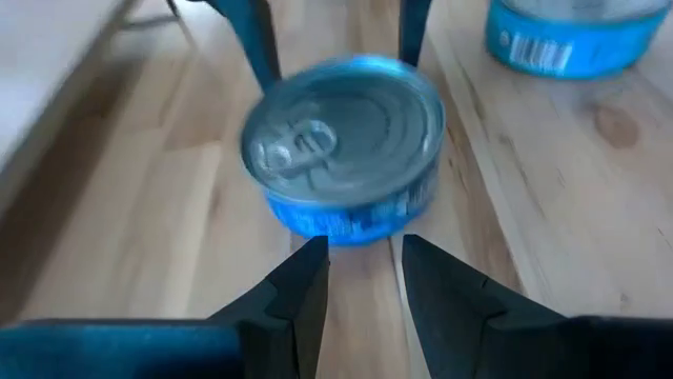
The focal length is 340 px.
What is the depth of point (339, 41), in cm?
23.9
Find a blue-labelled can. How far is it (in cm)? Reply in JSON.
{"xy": [557, 38], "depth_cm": 16.4}
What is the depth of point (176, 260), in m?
0.15
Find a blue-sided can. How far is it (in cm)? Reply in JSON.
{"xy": [342, 136], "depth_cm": 13.7}
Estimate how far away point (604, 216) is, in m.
0.13
